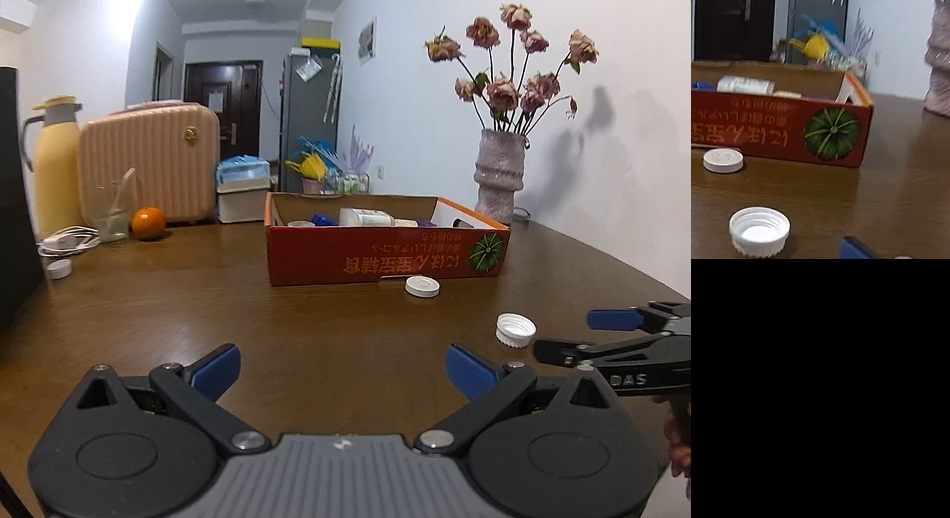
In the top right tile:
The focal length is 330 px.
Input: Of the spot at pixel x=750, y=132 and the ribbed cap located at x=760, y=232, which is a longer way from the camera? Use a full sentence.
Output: When the spot at pixel x=750, y=132 and the ribbed cap located at x=760, y=232 are compared by camera distance, the farther is the spot at pixel x=750, y=132.
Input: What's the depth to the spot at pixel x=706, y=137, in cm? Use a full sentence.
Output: The camera is separated from the spot at pixel x=706, y=137 by 34.3 cm.
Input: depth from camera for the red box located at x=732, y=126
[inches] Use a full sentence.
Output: The distance from the camera to the red box located at x=732, y=126 is 13.4 in.
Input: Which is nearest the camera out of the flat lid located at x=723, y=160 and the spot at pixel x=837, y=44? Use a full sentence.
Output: Between the flat lid located at x=723, y=160 and the spot at pixel x=837, y=44, the one that comes first in depth is the flat lid located at x=723, y=160.
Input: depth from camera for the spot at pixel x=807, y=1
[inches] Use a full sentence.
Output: The estimated depth of the spot at pixel x=807, y=1 from the camera is 118.8 in.
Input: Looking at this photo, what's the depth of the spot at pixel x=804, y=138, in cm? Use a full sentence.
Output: The camera sees the spot at pixel x=804, y=138 at a depth of 34.7 cm.
